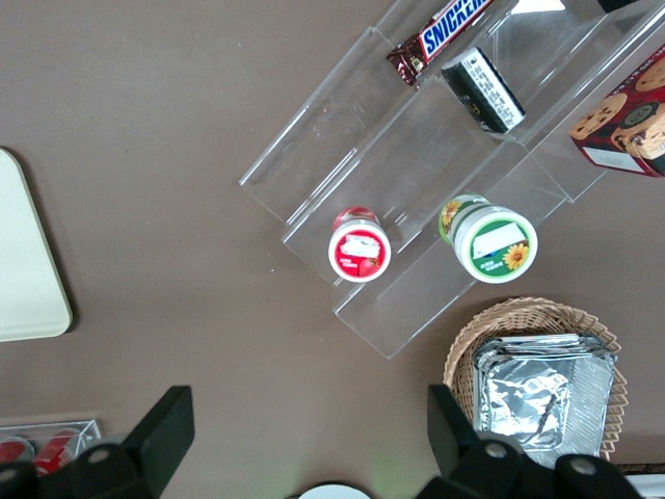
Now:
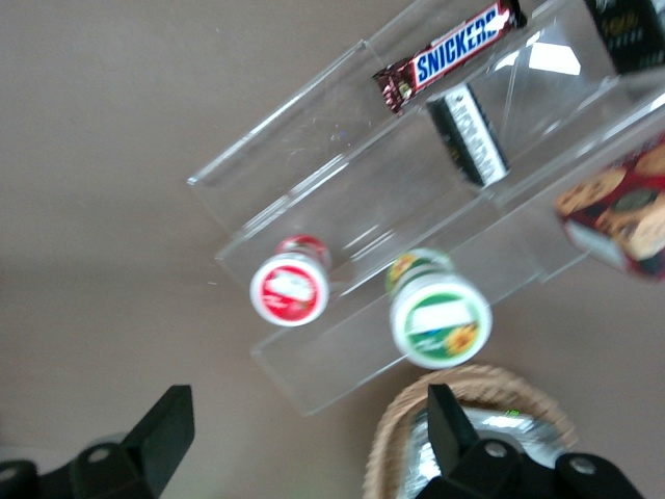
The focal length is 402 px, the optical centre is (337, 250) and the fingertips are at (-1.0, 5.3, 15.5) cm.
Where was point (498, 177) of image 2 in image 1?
[517, 121]
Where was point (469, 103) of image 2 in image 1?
[482, 63]
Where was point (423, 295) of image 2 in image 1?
[480, 225]
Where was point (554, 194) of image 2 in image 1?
[567, 127]
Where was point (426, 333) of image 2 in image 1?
[488, 255]
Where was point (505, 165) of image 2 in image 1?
[521, 110]
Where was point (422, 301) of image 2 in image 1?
[481, 230]
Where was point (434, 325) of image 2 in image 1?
[494, 248]
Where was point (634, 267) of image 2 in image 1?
[649, 166]
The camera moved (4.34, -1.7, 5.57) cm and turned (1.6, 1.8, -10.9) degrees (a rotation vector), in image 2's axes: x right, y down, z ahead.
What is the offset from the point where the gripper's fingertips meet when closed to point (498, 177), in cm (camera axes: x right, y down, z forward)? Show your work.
In image 1: (517, 121)
Lens distortion: small, but the parallax is too slight for a reliable depth
Estimated depth ≈ 29.7 cm
Right of the camera = (x - centre x) × depth / focal length = (498 - 337) × 29.7 / 402 = 11.9 cm
Down from the camera = (y - centre y) × depth / focal length = (177 - 250) × 29.7 / 402 = -5.4 cm
Offset = (right, down, depth) - fingertips = (11.9, -5.4, 29.7) - (-1.0, 5.3, 15.5) = (12.9, -10.7, 14.2) cm
If I closed now, would that point be between the fingertips? no
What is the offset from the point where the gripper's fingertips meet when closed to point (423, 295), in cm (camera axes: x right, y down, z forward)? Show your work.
In image 1: (480, 225)
Lens distortion: small
Corrected for the turn = (480, 225) rotated by (-1.6, -1.8, 10.9) degrees = (467, 262)
Parallax in x = 467 - 423 = 44 px
Pixels from centre = 467 - 337 = 130 px
Depth = (focal length × move right - pixels from centre × move ahead) / parallax = (402 × 4.34 - 130 × 5.57) / 44 = (1744.68 - 724.1) / 44 = 1020.58 / 44 = 23.2 cm
Right of the camera = (x - centre x) × depth / focal length = (423 - 337) × 23.2 / 402 = 5.0 cm
Down from the camera = (y - centre y) × depth / focal length = (295 - 250) × 23.2 / 402 = 2.6 cm
Offset = (right, down, depth) - fingertips = (5.0, 2.6, 23.2) - (-1.0, 5.3, 15.5) = (6.0, -2.7, 7.7) cm
If I closed now, would that point be between the fingertips? no
